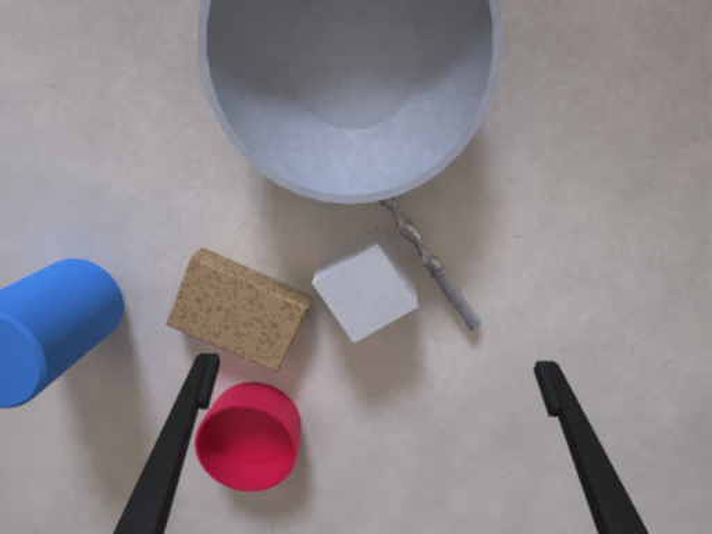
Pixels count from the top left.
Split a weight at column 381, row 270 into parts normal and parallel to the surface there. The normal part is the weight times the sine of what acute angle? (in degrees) 90°.
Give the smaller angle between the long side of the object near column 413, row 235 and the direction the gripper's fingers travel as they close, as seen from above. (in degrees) 53°.
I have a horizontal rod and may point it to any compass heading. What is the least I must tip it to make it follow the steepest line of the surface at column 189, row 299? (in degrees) 0°.
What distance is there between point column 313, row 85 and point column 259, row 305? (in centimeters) 9.0 centimetres.
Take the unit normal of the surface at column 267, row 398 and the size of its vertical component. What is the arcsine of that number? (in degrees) 3°.
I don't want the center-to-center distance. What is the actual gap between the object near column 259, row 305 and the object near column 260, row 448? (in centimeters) 1.5 centimetres.
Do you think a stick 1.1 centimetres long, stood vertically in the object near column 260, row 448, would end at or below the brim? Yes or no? Yes.
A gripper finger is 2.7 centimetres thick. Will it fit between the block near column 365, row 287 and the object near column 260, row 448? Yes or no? Yes.
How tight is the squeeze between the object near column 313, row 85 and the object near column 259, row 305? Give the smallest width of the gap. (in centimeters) 5.1 centimetres.
